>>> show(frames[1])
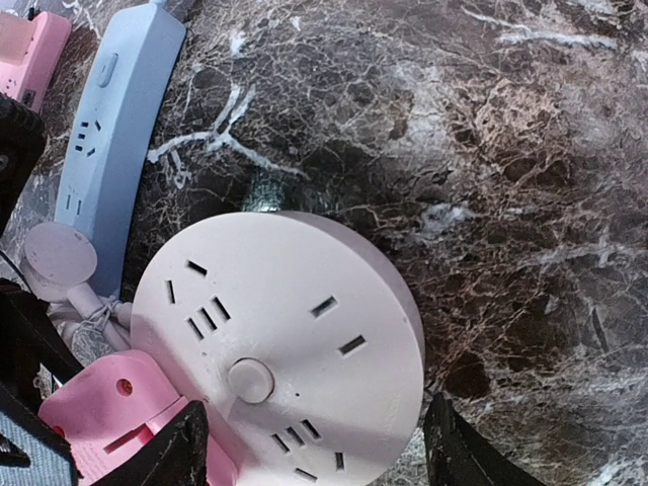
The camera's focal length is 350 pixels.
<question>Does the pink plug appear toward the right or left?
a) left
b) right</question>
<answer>a</answer>
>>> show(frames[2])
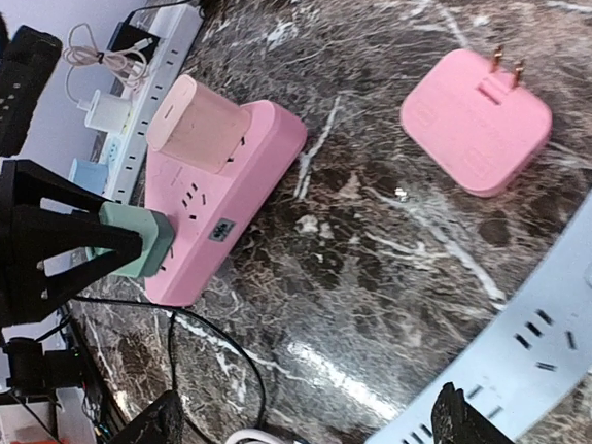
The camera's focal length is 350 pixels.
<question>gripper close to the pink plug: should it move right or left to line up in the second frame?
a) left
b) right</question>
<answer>b</answer>
